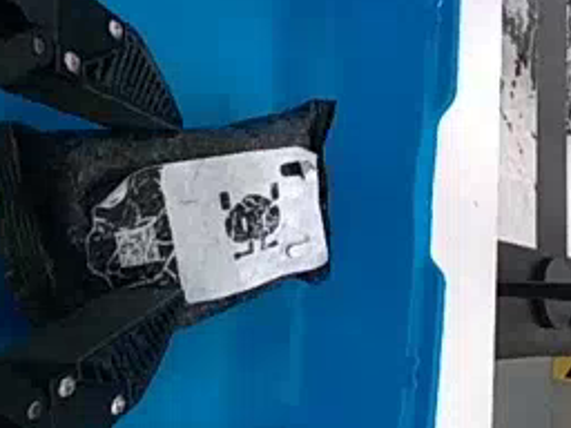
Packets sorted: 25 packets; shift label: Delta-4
Tell me how far into the scene the white-labelled black packet at x=246, y=219 sits, measured from the camera. A rough figure will do. Answer in a sentence.
Measured from the camera, the white-labelled black packet at x=246, y=219 is 8 inches away.
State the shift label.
The shift label is Delta-4.
Distance of pixel x=257, y=348 relative to the white-labelled black packet at x=246, y=219? A rough figure will do. Answer in a sentence.
As the crow flies, the white-labelled black packet at x=246, y=219 to pixel x=257, y=348 is 3 inches.
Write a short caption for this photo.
Gripper around a black packet
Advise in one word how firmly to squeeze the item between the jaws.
Gently
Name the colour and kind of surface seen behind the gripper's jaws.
Smooth blue surface
